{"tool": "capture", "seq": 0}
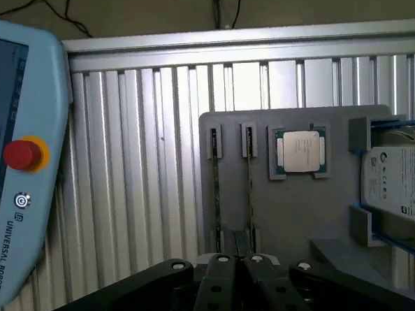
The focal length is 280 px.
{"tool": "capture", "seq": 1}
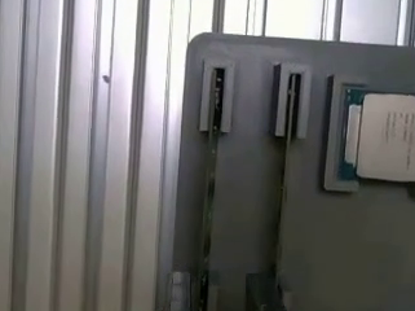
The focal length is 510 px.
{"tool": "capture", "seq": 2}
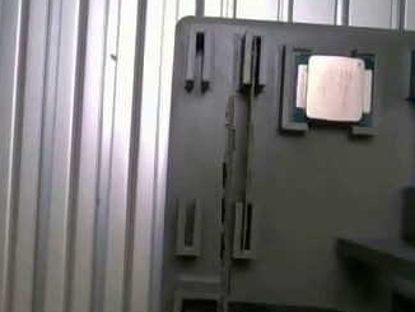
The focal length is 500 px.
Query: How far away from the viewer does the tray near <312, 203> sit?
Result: around 342 mm
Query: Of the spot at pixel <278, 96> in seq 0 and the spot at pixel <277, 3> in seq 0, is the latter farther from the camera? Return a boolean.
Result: true
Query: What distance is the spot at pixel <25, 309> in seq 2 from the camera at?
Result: around 330 mm
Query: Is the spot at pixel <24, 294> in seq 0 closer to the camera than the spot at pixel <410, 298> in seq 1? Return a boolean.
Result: false
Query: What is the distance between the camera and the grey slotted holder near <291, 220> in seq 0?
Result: around 299 mm
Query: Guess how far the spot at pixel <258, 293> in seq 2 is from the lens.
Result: around 334 mm
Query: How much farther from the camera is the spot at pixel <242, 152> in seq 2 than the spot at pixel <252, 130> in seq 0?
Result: 67 mm
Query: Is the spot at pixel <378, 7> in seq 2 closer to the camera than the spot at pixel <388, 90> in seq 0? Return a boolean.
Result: false
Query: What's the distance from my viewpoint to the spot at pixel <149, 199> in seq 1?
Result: around 276 mm
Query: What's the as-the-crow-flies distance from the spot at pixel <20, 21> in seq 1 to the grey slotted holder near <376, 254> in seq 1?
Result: around 226 mm
